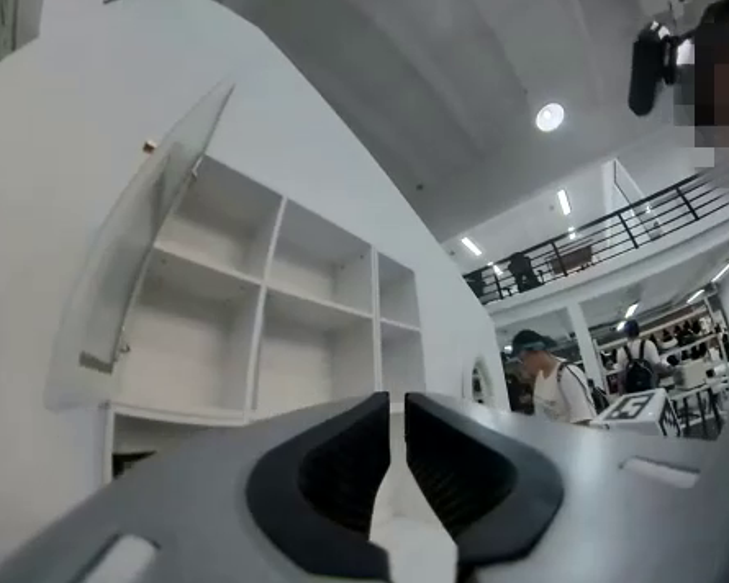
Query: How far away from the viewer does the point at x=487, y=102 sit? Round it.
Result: 11 ft.
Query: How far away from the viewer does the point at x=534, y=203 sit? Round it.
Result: 16 ft.
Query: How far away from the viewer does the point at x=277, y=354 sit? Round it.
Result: 3 ft.
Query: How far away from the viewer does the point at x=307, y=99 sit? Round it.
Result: 5 ft.
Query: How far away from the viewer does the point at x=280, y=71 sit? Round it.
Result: 4 ft.
